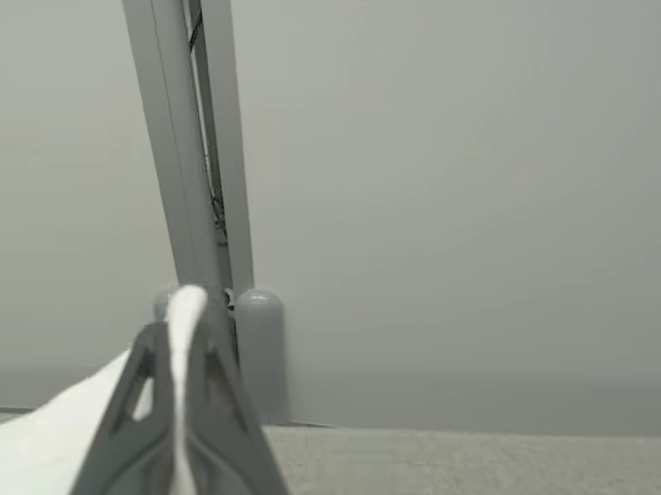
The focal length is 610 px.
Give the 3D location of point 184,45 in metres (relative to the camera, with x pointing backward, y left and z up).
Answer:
(-0.397, 0.094, 0.132)

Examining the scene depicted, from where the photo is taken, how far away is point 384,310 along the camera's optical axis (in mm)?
506

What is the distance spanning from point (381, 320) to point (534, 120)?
0.591 ft

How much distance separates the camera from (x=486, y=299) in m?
0.498

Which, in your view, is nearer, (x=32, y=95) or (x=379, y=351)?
(x=32, y=95)

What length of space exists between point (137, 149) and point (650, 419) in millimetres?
469

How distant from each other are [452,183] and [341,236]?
8.3 centimetres

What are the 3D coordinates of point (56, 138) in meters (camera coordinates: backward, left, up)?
(-0.420, 0.196, 0.082)

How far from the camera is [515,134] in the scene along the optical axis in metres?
0.433

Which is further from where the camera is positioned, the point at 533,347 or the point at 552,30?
the point at 533,347

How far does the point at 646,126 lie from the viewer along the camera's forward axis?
0.432 m

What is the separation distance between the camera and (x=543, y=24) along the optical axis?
15.73 inches

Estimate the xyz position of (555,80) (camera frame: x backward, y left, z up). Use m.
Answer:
(-0.416, -0.130, 0.099)

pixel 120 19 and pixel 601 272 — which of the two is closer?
pixel 120 19

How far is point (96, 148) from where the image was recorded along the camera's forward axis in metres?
0.425

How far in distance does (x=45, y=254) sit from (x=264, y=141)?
0.205m

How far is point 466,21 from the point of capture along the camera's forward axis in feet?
1.305

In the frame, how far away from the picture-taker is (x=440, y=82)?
0.415m

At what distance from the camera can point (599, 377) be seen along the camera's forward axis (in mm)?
537

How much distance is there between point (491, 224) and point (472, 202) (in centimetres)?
2.3

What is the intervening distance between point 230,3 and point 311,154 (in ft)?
0.364
